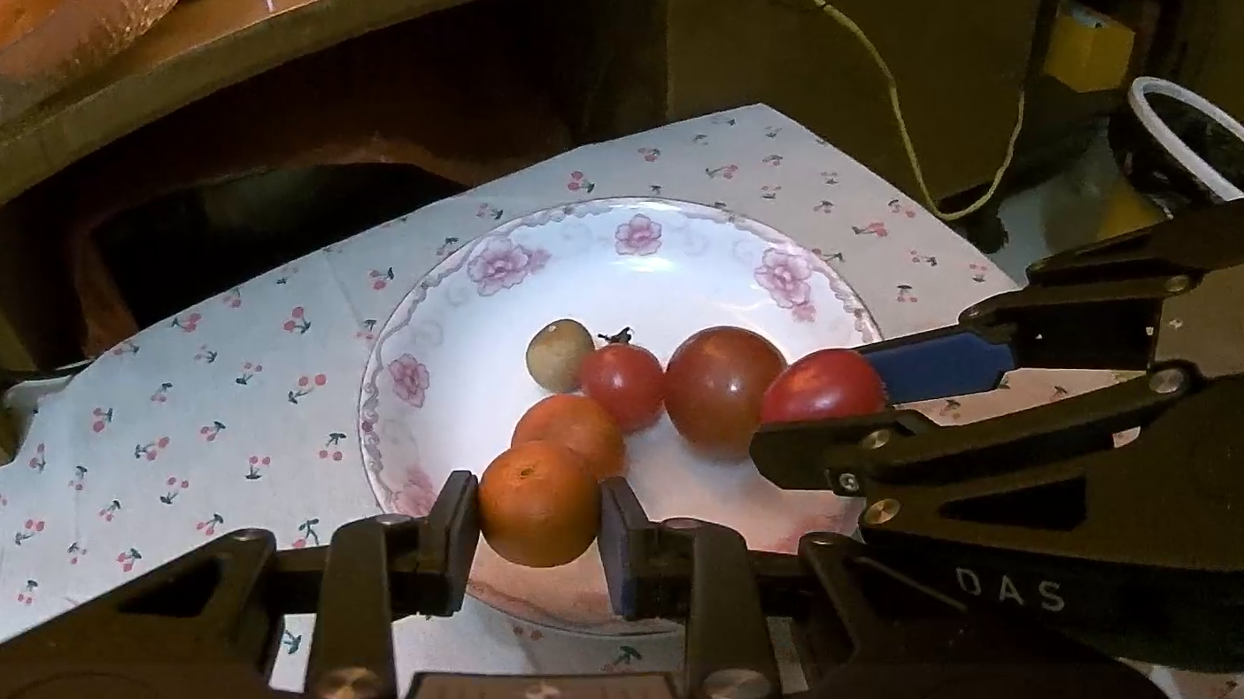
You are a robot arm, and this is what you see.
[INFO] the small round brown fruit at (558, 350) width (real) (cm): 1.9
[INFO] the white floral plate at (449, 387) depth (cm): 24.6
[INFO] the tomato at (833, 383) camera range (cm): 15.6
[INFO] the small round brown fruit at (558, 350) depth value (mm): 232
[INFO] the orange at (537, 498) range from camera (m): 0.141
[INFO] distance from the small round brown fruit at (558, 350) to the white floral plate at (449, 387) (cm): 4.5
